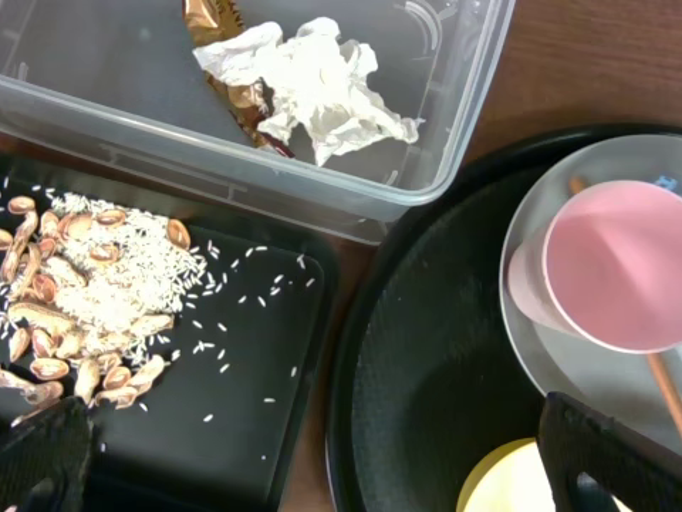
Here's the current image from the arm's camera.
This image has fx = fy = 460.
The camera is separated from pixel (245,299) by 29.6 centimeters.
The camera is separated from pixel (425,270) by 29.8 centimeters.
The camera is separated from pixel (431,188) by 20.1 centimeters.
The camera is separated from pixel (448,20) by 32.2 centimeters.
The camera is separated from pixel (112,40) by 32.1 centimeters.
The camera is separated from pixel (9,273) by 29.3 centimeters.
